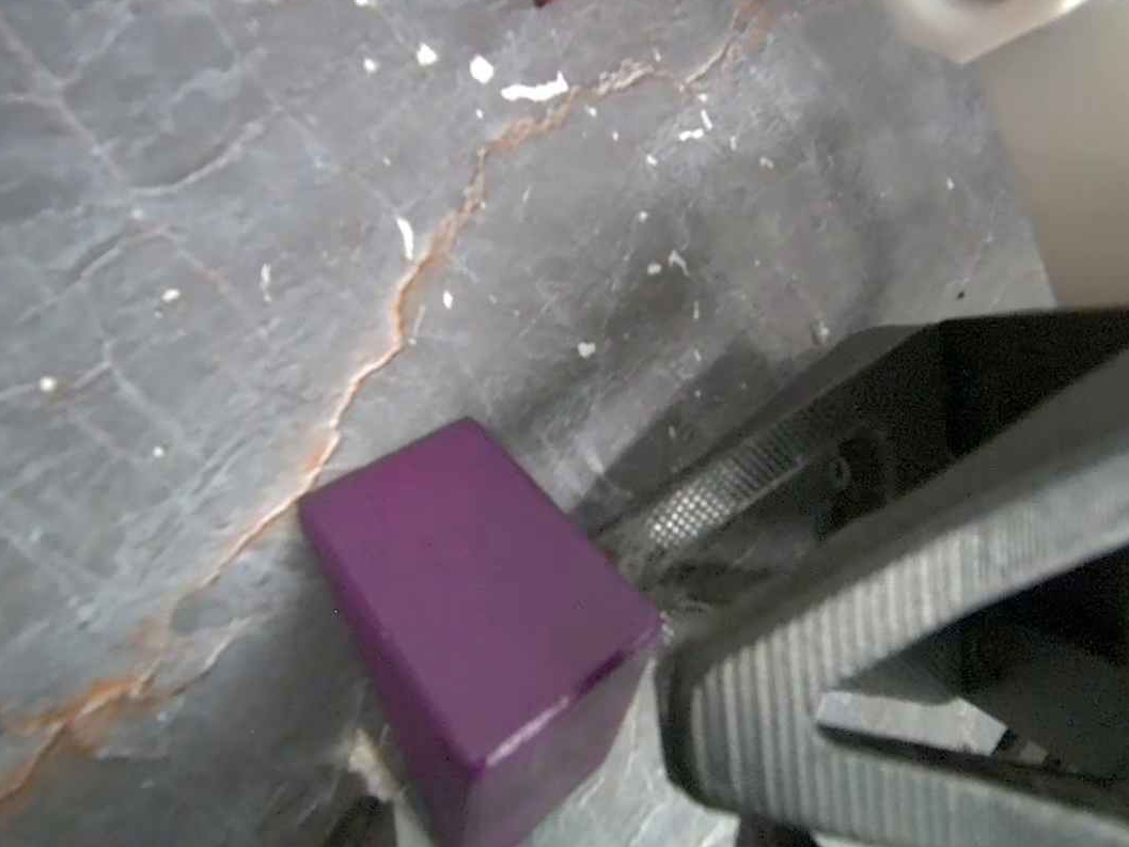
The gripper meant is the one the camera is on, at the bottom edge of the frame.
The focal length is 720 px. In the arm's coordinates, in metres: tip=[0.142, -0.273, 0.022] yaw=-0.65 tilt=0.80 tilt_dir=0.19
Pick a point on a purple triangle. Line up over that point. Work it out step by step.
Purple triangle: at (480, 648)
Spot straight below the gripper: (553, 819)
Error right in the image: about -0.016 m
Error up in the image: about 0.024 m
Image right, in the arm's axes = (cos(yaw), sin(yaw)) = (cos(-0.65), sin(-0.65)) = (0.796, -0.605)
Image up, in the arm's axes = (-sin(yaw), cos(yaw)) = (0.605, 0.796)
Move = error right * image right + error up * image up = -0.016 * (0.796, -0.605) + 0.024 * (0.605, 0.796) = (0.002, 0.029) m
Target = tip + move = (0.142, -0.273) + (0.002, 0.029) = (0.144, -0.244) m
Distance to move = sqrt(0.002^2 + 0.029^2) = 0.029 m
Lined up to begin with (within 0.02 m)? 0.029 >= 0.02, so no
